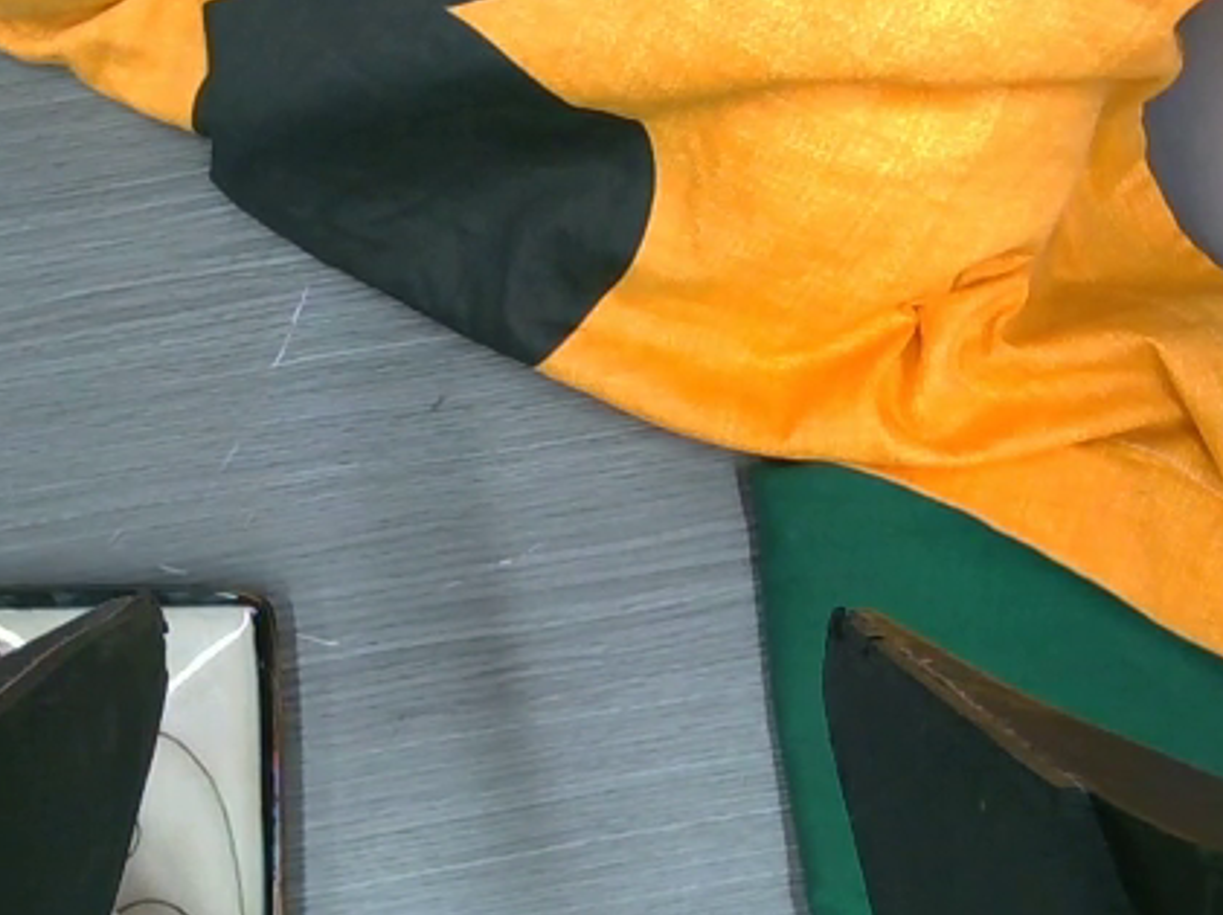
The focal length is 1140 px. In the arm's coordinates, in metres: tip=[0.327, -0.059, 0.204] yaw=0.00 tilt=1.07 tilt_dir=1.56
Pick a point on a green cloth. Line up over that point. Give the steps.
Green cloth: pixel (843, 538)
Going straight down, the gripper lands at: (481, 681)
Gap right in the picture ≈ 0.102 m
Gap up in the picture ≈ 0.040 m
Picture right, in the arm's axes = (cos(yaw), sin(yaw)) = (cos(0.00), sin(0.00)) = (1.000, 0.000)
Picture up, in the arm's axes = (-sin(yaw), cos(yaw)) = (0.000, 1.000)
Move = gap right * picture right + gap up * picture up = 0.102 * (1.000, 0.000) + 0.040 * (0.000, 1.000) = (0.102, 0.040) m
Target = tip + move = (0.327, -0.059) + (0.102, 0.040) = (0.429, -0.019) m
Distance to move = sqrt(0.102^2 + 0.040^2) = 0.110 m
Lined up before the move (within 0.02 m)? 0.110 >= 0.02, so no
